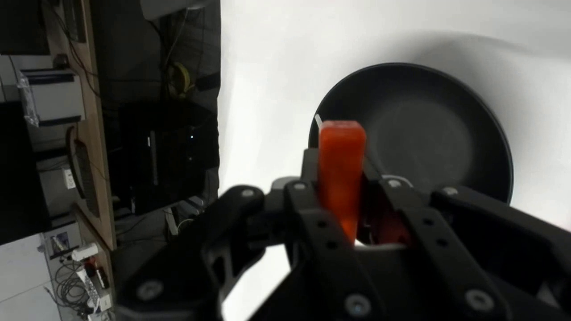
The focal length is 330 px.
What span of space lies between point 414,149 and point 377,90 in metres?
0.068

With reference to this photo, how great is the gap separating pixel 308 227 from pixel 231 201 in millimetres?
33

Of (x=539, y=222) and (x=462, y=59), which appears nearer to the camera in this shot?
(x=539, y=222)

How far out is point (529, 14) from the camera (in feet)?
0.803

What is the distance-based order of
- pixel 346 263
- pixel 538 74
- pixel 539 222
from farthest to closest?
pixel 538 74
pixel 539 222
pixel 346 263

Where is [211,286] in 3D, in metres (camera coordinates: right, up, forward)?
(-0.019, -0.032, 0.083)

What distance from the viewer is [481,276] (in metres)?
0.074

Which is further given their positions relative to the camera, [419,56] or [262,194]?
[419,56]

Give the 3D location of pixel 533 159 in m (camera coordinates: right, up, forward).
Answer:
(0.191, 0.002, 0.255)

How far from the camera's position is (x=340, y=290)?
69 mm

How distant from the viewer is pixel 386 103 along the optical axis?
315mm

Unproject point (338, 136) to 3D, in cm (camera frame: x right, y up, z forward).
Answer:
(2.2, 1.1, 13.8)

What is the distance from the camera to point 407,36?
30.2 centimetres

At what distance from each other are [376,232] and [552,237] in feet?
0.187

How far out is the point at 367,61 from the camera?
13.17 inches

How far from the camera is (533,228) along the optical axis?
103 mm

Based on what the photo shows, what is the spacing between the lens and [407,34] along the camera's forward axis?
302 mm

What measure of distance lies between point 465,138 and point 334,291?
26.0cm

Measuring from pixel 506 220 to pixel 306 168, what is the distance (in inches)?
3.02

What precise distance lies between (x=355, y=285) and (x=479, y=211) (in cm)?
6.7

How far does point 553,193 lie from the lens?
249mm

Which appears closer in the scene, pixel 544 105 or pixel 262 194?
pixel 262 194

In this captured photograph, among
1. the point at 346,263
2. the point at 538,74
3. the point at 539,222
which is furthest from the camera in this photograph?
the point at 538,74
